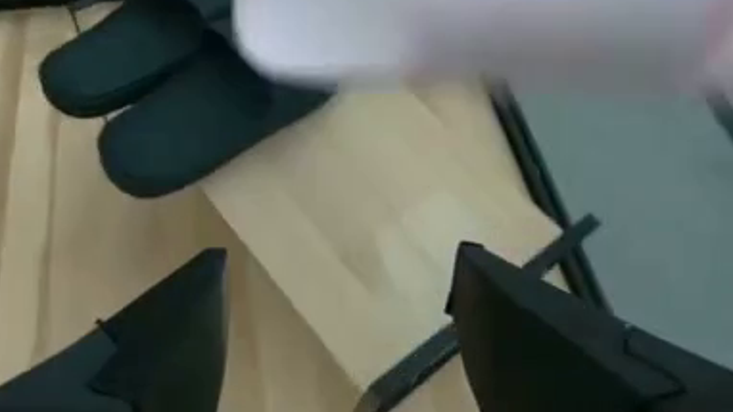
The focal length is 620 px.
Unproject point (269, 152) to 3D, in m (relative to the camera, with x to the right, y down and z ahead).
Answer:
(-0.079, -0.043, 0.491)

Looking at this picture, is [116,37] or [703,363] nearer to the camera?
[703,363]

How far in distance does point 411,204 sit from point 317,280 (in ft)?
0.321

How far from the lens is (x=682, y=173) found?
71.24 inches

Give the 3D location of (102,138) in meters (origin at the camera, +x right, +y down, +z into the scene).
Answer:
(-0.198, -0.050, 0.441)

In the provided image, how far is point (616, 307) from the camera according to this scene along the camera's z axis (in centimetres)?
156.3

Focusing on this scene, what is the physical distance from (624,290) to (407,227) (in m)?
1.270

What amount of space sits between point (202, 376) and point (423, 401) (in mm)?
498

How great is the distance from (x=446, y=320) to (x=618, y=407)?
0.379 metres

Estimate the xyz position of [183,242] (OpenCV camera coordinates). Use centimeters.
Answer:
(-18.2, 3.6, 60.0)

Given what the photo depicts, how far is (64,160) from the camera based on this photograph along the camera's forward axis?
0.629m

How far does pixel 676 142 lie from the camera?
1.867 metres

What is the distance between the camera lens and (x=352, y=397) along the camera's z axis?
0.546 meters

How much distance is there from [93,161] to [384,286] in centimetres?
37.1

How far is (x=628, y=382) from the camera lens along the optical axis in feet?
0.217

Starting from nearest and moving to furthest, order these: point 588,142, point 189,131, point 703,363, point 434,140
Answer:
point 703,363
point 189,131
point 434,140
point 588,142

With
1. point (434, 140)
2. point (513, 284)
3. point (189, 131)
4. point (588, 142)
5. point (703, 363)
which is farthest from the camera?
point (588, 142)

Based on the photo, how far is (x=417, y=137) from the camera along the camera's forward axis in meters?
0.519

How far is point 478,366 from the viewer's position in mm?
98

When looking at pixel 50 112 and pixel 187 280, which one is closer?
pixel 187 280

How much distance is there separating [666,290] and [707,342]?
13.5cm

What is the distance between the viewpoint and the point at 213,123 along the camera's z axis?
461mm

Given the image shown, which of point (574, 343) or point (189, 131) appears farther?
point (189, 131)
